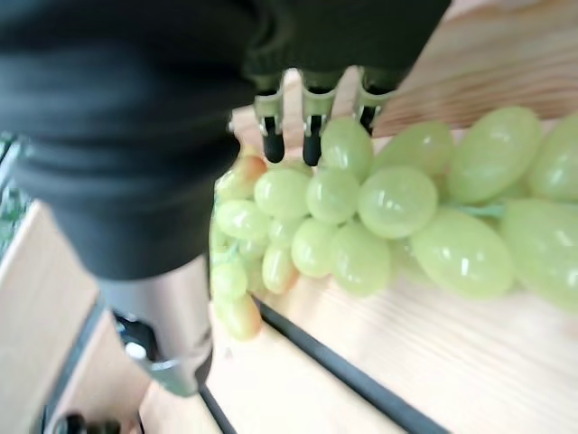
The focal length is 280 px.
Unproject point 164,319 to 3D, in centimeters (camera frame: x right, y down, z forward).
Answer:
(-3.1, 2.5, 8.0)

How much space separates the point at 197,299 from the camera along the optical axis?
83mm

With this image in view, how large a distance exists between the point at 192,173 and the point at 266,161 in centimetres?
15.3

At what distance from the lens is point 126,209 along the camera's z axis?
5.7cm

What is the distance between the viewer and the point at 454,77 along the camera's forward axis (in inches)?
4.86

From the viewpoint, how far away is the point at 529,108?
0.390 feet

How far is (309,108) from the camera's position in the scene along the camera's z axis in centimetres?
12.4

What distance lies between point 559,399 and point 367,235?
8.1 centimetres

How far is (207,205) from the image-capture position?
0.068 m

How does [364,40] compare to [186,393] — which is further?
[186,393]

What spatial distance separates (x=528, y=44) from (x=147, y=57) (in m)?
0.123

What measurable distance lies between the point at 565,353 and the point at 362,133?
10.8 cm

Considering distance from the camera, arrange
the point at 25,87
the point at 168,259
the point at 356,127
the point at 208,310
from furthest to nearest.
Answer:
the point at 356,127, the point at 208,310, the point at 168,259, the point at 25,87

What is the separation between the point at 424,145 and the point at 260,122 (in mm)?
72

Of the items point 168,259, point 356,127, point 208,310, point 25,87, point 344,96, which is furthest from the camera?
point 344,96

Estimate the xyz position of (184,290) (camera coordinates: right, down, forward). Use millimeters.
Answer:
(-25, 16, 78)

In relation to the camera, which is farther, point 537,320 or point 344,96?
point 344,96

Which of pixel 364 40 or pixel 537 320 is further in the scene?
pixel 537 320

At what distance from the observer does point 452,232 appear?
10.1 cm

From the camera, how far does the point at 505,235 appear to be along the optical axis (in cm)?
9.4

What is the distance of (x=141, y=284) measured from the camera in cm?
7.2

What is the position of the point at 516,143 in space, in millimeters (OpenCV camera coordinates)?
(80, -29, 95)

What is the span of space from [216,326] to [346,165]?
7.32 inches
